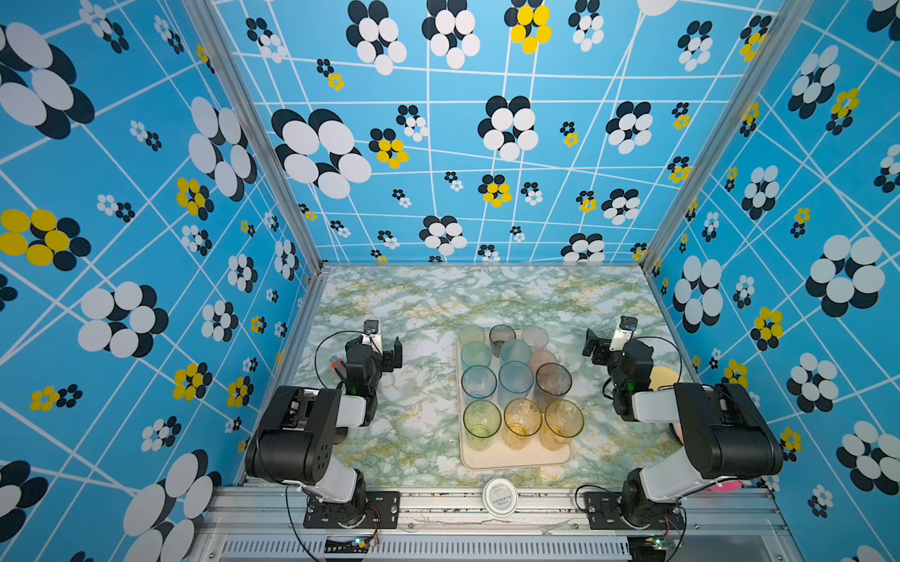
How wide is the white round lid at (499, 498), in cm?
7.5
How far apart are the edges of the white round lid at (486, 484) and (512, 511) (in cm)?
7.0
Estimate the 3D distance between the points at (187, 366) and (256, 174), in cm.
51.9
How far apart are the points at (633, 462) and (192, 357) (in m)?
1.00
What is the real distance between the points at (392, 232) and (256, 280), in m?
0.44
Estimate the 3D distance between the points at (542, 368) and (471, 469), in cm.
28.7
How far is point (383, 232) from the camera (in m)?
1.18
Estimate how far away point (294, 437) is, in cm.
46.6
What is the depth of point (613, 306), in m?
1.11
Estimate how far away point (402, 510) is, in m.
0.76
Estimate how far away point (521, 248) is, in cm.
122.2
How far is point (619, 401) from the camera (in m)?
0.72
